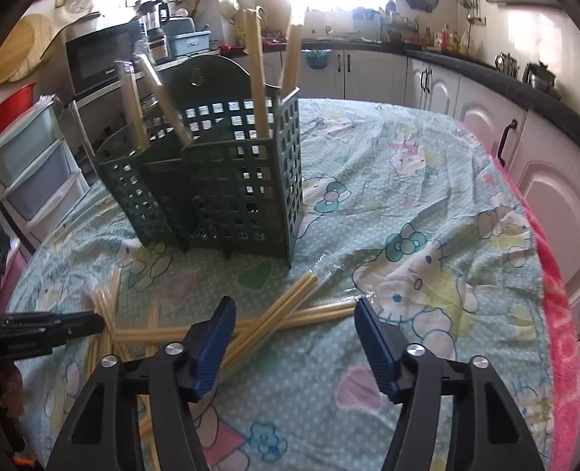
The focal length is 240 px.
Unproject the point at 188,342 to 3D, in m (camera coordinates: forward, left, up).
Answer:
(0.080, 0.039, -0.041)

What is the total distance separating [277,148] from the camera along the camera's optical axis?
0.123 meters

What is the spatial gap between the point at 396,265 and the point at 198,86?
226 mm

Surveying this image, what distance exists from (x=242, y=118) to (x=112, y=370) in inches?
7.63

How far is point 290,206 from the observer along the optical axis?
17.5 centimetres

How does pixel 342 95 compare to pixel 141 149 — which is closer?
pixel 141 149

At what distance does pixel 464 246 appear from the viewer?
181 mm

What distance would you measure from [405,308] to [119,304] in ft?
0.817

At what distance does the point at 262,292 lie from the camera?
177 mm

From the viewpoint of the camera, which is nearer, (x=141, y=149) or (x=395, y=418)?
(x=395, y=418)

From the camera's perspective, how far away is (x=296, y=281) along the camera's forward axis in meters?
0.182

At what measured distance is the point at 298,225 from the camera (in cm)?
21.7

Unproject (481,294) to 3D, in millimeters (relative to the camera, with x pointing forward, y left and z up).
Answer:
(147, -160, -48)

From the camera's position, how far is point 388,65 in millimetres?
1124

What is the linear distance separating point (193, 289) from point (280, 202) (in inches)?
4.08

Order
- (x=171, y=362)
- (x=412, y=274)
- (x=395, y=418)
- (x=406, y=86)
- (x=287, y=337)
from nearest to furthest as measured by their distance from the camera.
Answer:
(x=171, y=362) < (x=395, y=418) < (x=287, y=337) < (x=412, y=274) < (x=406, y=86)

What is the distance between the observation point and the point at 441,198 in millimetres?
230

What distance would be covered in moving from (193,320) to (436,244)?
213 mm

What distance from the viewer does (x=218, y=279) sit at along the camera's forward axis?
0.189 meters

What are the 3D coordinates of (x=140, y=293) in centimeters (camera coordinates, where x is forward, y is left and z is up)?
(18.4, 13.9, -5.2)

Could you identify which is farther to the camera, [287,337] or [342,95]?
[342,95]

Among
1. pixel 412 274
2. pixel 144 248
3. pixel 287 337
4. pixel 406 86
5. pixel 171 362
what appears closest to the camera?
pixel 171 362

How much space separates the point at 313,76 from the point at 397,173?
4.667 feet
